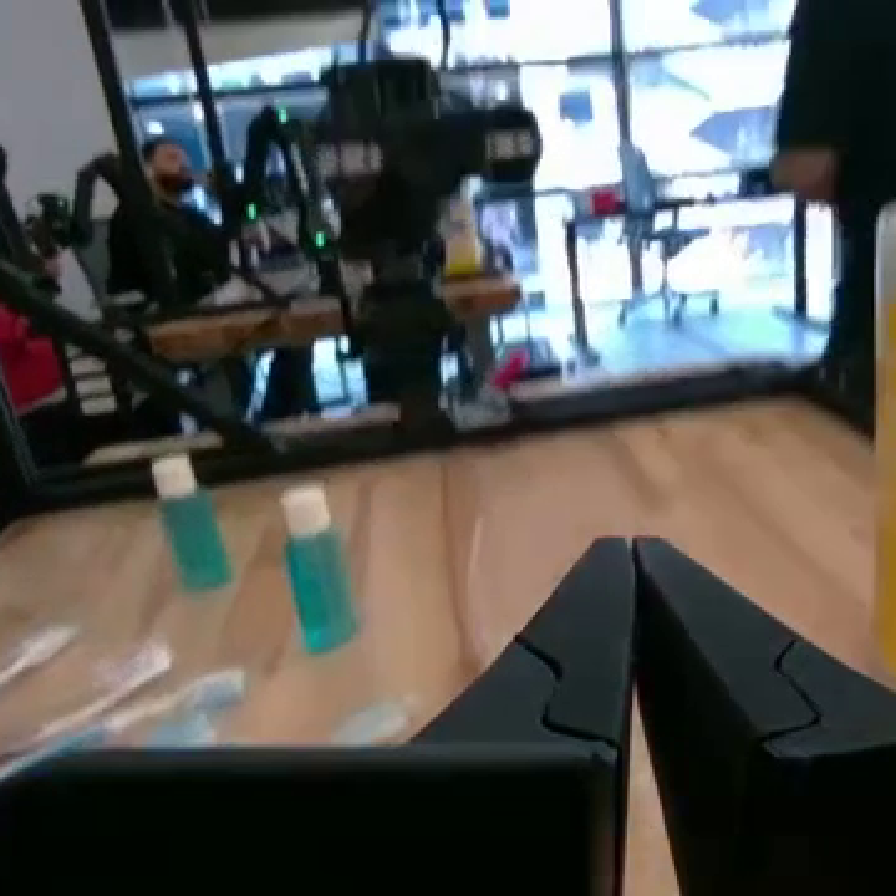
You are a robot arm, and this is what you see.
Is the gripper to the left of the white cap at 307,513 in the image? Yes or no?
no

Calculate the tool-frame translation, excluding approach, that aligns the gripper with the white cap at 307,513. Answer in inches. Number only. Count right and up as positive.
-6, -5

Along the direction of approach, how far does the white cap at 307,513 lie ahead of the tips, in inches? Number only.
12

